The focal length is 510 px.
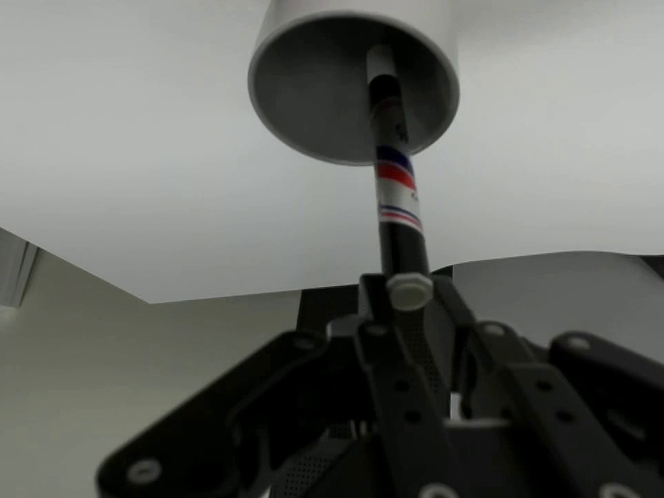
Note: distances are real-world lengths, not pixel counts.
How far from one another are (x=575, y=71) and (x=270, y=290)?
50.2cm

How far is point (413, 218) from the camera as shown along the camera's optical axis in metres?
0.17

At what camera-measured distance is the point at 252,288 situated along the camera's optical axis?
2.399 ft

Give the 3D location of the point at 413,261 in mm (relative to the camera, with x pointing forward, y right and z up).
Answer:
(163, 26, -4)

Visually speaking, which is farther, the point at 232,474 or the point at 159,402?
the point at 159,402

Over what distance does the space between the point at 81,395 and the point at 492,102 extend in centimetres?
134.9

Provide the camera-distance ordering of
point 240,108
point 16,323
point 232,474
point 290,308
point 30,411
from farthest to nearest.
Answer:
point 16,323 → point 30,411 → point 290,308 → point 240,108 → point 232,474

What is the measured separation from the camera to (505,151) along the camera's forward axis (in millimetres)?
409

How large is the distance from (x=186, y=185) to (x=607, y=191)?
1.272 ft

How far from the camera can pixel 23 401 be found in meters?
1.41

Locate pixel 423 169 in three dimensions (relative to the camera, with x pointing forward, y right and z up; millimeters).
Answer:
(440, 79, 69)

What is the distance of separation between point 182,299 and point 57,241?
0.693ft

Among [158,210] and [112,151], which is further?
[158,210]

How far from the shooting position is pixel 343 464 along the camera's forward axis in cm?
8.8

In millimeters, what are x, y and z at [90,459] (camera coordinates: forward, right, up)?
(1248, -604, -526)

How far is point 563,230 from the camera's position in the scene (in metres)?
0.50

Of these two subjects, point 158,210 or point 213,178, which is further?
point 158,210

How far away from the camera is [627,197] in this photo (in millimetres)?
445

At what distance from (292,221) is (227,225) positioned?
3.19 inches

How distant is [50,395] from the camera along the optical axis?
1385 millimetres

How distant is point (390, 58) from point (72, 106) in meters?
0.31

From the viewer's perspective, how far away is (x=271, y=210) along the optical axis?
1.752ft

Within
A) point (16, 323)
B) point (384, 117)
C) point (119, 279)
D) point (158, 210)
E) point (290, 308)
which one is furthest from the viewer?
point (16, 323)
